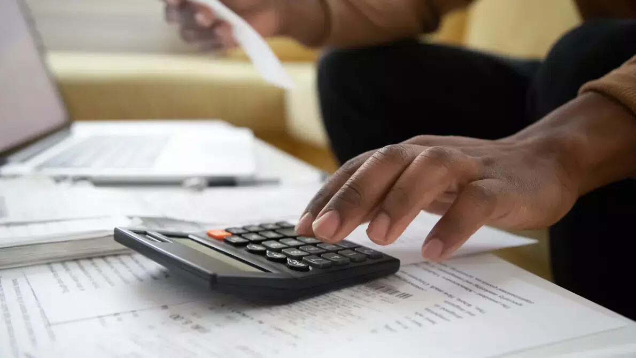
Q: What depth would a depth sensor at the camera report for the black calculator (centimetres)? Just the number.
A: 50.3
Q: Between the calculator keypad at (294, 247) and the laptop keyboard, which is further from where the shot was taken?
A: laptop keyboard
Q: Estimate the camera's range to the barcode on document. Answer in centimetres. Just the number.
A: 50.3
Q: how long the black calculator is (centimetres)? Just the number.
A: 16.3
